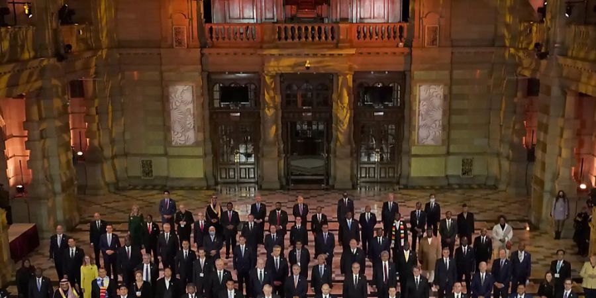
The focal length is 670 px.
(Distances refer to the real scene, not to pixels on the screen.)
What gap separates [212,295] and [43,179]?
7601 millimetres

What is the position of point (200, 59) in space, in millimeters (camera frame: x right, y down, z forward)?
(-3246, -3002, 22344)

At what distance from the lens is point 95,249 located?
15.4 meters

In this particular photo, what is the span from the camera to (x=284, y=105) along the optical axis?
2272cm

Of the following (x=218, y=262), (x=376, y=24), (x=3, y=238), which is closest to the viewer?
(x=218, y=262)

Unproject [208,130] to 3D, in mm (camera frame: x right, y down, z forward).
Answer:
(-3078, -625, 22906)

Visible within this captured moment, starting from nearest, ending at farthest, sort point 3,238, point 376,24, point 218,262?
point 218,262
point 3,238
point 376,24

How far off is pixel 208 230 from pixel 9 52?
257 inches

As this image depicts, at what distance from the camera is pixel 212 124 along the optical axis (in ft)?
75.5

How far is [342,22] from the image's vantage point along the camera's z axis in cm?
2169

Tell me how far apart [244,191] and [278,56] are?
470 cm

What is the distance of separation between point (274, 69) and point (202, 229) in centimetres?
812

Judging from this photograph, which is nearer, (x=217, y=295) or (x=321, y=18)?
(x=217, y=295)

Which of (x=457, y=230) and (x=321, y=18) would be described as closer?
(x=457, y=230)

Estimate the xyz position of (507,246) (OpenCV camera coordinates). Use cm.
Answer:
(440, 205, 1402)

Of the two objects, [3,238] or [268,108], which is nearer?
[3,238]

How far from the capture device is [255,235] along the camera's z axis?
1520cm

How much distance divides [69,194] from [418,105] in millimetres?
11456

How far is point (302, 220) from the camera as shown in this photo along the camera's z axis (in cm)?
1595

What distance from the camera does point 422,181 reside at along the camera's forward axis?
2303cm

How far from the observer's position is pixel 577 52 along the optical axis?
54.7 feet

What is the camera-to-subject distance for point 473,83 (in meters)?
22.4

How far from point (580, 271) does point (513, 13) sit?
10.1 m
